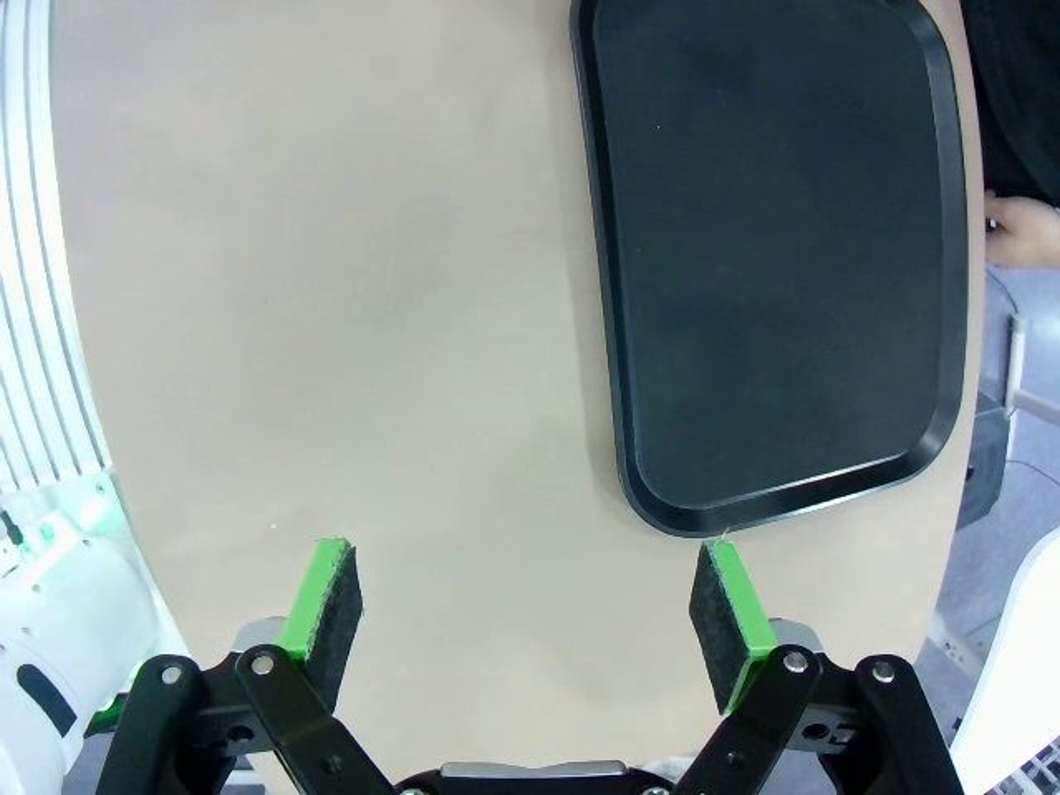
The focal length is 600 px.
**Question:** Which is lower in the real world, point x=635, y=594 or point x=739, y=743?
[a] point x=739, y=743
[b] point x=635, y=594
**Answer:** b

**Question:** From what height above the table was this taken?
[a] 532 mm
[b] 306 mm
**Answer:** b

